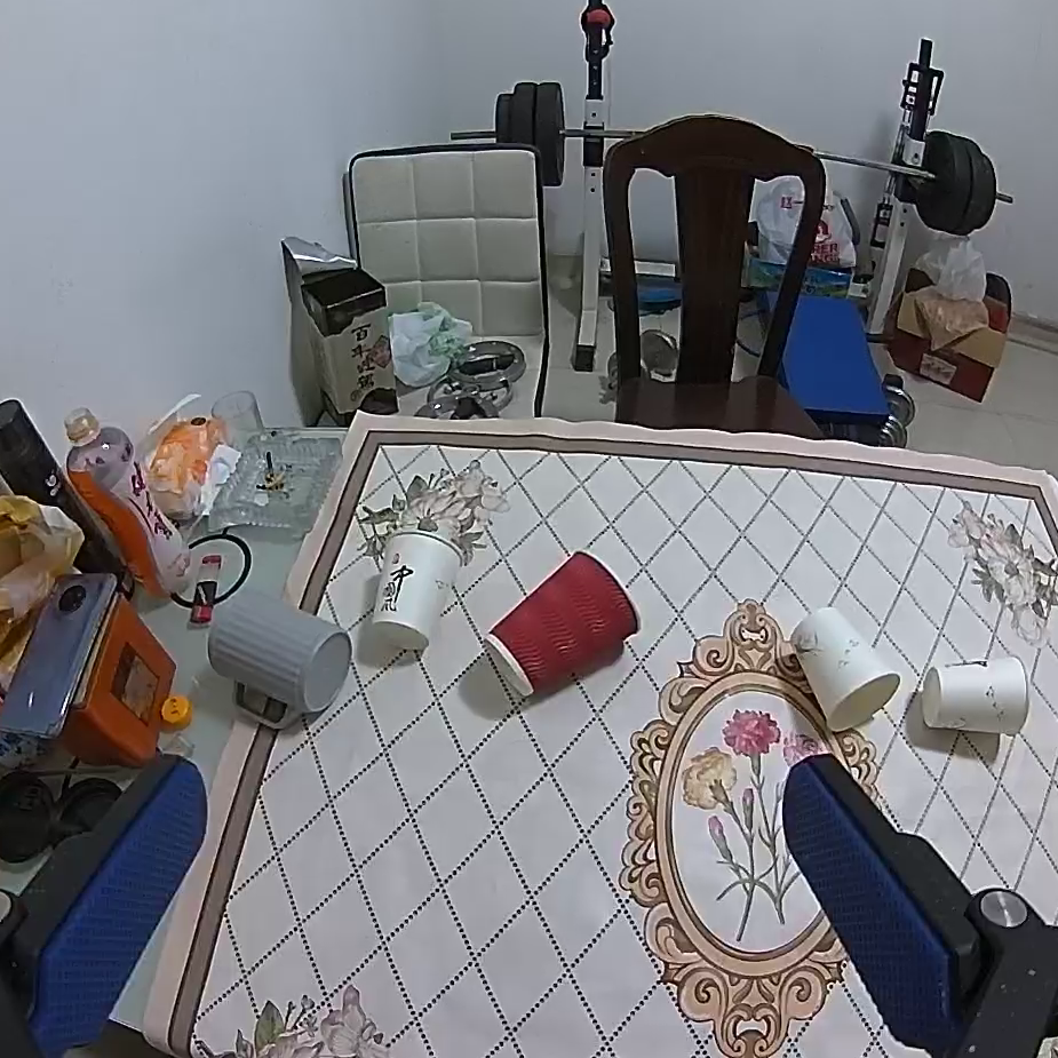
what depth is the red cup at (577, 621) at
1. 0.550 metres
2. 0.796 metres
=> 1
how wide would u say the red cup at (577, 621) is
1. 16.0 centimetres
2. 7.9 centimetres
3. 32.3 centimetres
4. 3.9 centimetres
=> 2
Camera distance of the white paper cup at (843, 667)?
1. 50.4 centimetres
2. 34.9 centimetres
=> 1
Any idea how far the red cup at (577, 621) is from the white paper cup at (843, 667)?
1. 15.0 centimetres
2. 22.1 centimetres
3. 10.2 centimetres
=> 2
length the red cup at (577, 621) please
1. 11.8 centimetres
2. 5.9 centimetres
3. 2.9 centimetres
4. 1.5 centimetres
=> 1
